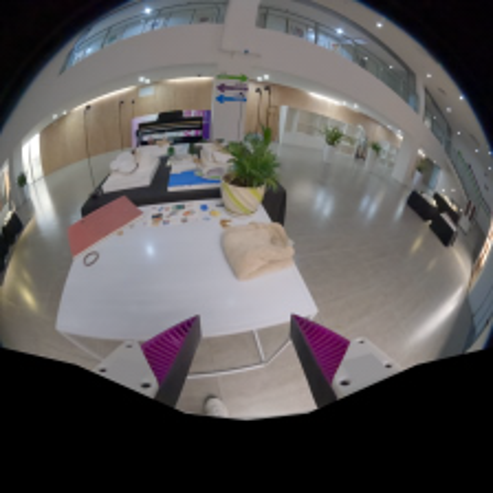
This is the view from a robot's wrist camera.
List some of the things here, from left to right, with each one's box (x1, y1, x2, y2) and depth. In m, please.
1. red rectangular mat: [68, 196, 143, 258]; 0.630 m
2. black sofa: [81, 156, 286, 224]; 1.095 m
3. blue mat: [167, 169, 220, 189]; 0.999 m
4. potted green plant: [220, 125, 280, 216]; 0.637 m
5. beige folded cloth: [222, 222, 295, 280]; 0.560 m
6. potted green plant: [321, 125, 346, 163]; 4.165 m
7. potted green plant: [365, 141, 381, 169]; 4.727 m

